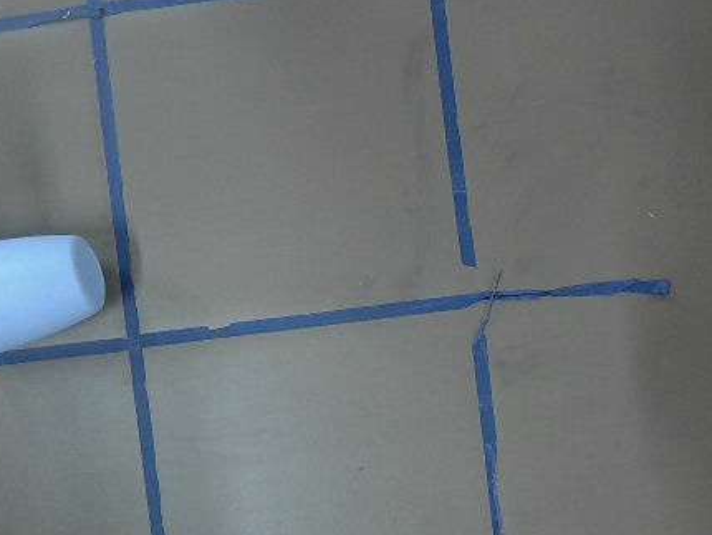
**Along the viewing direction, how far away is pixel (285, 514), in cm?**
approx. 54.7 centimetres

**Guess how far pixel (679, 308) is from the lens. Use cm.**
approx. 52.2 centimetres

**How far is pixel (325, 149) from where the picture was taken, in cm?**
approx. 55.2 centimetres

